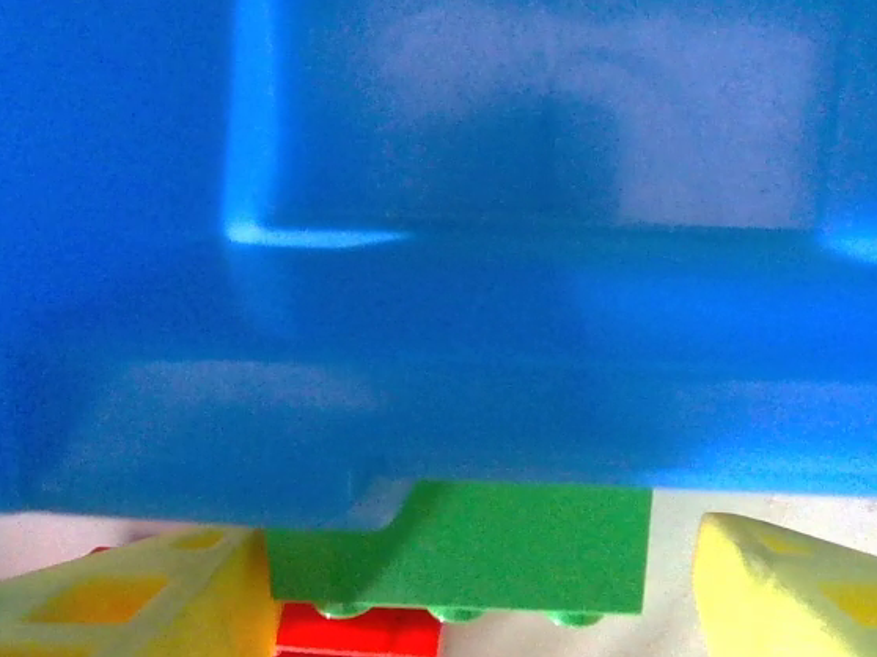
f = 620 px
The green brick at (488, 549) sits 2 centimetres from the gripper's fingertips.
